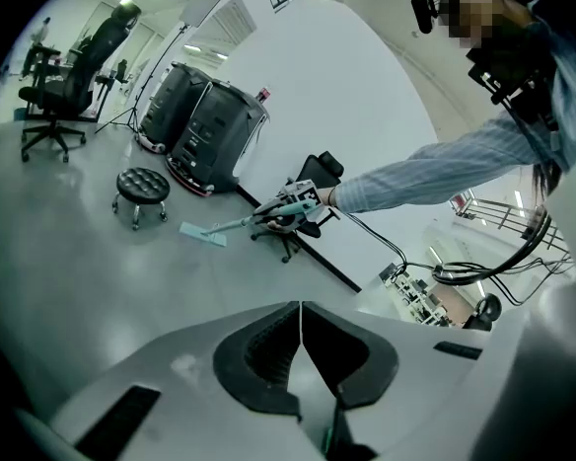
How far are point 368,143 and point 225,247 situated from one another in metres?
1.873

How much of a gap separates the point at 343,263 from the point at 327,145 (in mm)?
1550

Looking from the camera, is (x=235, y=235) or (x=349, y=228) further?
(x=349, y=228)

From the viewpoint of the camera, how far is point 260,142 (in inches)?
66.41

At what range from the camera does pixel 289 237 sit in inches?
74.88

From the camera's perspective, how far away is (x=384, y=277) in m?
4.503

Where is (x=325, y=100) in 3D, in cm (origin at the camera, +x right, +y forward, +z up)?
(42.5, 138.6, 153.9)

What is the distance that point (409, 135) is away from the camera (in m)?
1.319

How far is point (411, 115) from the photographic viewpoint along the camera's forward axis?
1.227m

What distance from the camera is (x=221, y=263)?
0.977 meters

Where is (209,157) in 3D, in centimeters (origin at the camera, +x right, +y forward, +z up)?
(-72.0, 120.3, 66.2)

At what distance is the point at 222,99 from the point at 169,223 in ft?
3.673

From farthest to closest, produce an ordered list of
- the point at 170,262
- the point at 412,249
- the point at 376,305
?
the point at 412,249, the point at 376,305, the point at 170,262

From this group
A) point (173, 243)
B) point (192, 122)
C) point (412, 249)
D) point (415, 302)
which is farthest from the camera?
point (415, 302)

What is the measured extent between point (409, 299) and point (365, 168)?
6.951m

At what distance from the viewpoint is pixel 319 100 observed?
1399 millimetres

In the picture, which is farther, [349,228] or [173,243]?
[349,228]

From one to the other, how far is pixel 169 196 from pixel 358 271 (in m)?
2.379

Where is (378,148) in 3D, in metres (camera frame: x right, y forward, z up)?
(1.063, 1.464, 0.984)

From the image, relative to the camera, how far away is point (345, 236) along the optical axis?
73.44 inches

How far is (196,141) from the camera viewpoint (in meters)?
1.146

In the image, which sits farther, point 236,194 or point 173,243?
point 236,194

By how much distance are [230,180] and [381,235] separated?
203.4cm
